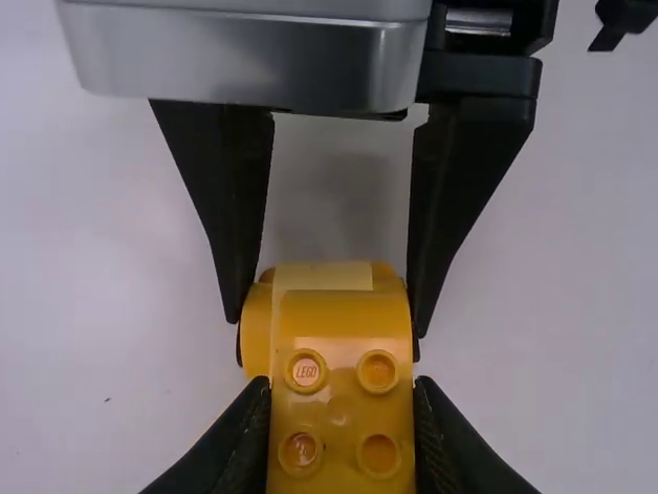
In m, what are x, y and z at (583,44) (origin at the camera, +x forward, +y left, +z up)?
(0.218, -0.137, 0.109)

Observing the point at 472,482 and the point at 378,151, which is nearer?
the point at 472,482

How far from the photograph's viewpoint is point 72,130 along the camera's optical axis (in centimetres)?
21.1

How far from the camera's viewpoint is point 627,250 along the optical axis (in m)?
0.169

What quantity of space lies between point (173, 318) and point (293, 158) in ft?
0.295

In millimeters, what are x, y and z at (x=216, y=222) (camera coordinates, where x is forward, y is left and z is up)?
(121, 33, 7)

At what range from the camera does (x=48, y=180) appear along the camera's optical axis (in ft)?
0.653

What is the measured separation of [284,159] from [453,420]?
152 mm

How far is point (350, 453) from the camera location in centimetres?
8.8

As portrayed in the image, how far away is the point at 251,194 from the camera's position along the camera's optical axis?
129 mm

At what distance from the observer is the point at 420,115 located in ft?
0.665

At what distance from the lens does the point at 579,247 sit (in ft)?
0.561

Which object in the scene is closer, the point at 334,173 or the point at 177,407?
the point at 177,407

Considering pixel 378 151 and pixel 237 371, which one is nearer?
pixel 237 371

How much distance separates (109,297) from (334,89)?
15.5 cm

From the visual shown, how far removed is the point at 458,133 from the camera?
0.097 meters

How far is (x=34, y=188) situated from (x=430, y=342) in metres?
0.197

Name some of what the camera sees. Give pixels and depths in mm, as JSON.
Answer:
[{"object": "orange-yellow curved block", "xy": [342, 407], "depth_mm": 91}]
